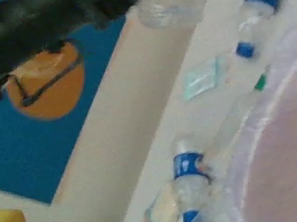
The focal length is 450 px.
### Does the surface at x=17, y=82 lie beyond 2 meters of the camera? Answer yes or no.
no

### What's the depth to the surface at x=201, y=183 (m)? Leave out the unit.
0.735

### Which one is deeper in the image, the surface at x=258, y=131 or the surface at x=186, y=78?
surface at x=186, y=78

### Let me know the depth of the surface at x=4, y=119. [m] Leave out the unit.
0.866

